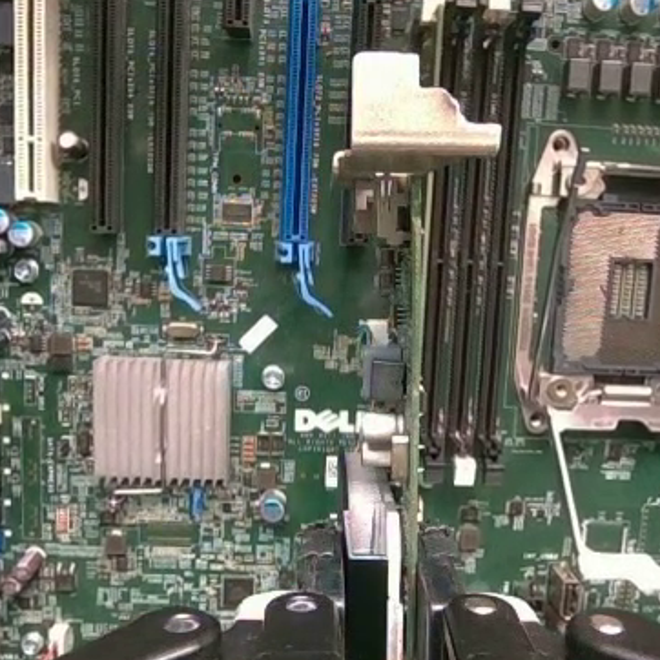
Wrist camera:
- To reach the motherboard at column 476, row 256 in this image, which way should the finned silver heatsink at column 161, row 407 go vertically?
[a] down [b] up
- [b]
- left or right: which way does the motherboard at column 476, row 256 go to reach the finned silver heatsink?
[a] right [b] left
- [b]
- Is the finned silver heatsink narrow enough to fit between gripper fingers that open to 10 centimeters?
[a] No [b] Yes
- [b]
